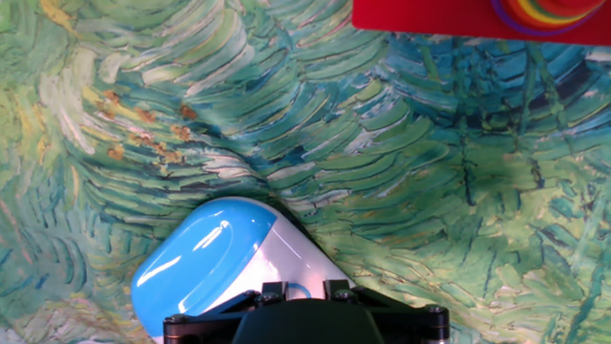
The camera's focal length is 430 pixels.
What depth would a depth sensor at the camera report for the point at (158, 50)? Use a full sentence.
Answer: Measured from the camera, the point at (158, 50) is 10.5 inches away.
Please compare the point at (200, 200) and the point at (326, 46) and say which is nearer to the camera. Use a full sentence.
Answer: Out of the point at (200, 200) and the point at (326, 46), closest to the camera is the point at (326, 46).
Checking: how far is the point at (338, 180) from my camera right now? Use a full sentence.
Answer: The depth at the point at (338, 180) is 10.9 inches.
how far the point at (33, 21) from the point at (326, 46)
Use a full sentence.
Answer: The real-world distance between the point at (33, 21) and the point at (326, 46) is approximately 7.6 inches.
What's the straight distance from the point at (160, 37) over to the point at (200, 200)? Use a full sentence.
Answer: The distance from the point at (160, 37) to the point at (200, 200) is 4.3 inches.
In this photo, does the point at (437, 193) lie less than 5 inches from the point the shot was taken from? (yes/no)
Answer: no
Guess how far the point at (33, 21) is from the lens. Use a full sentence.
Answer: Measured from the camera, the point at (33, 21) is 10.9 inches away.
